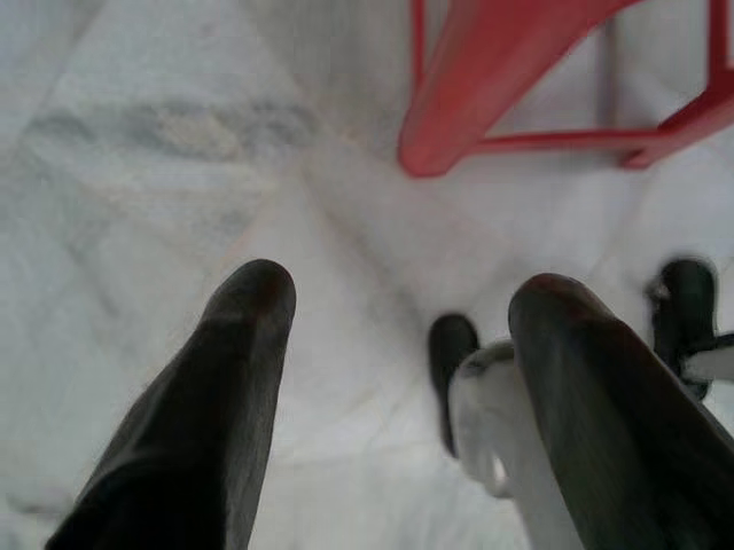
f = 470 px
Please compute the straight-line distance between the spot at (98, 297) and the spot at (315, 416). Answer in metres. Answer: About 0.335 metres, straight-line.
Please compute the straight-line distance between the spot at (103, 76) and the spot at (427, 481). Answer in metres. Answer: About 0.687 metres, straight-line.
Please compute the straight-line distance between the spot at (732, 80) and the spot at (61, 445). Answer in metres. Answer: About 0.876 metres, straight-line.
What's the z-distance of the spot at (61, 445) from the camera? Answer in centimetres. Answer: Roughly 63.2 centimetres from the viewpoint.
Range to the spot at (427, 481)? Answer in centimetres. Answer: The camera is 61.5 centimetres from the spot at (427, 481).
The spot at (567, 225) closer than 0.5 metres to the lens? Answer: Nope.
